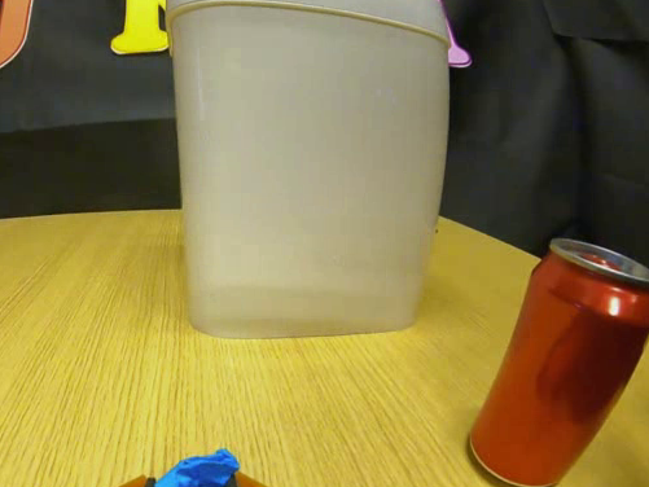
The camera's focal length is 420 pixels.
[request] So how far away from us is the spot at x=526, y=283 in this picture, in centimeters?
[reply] 45.6 cm
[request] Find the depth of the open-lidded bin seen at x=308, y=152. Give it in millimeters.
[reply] 231 mm
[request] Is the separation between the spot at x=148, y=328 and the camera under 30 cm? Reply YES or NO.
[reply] YES
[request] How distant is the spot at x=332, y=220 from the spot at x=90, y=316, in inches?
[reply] 7.3 in
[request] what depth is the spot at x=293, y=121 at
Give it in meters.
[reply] 0.222 m
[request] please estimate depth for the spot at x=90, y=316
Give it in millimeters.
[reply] 255 mm
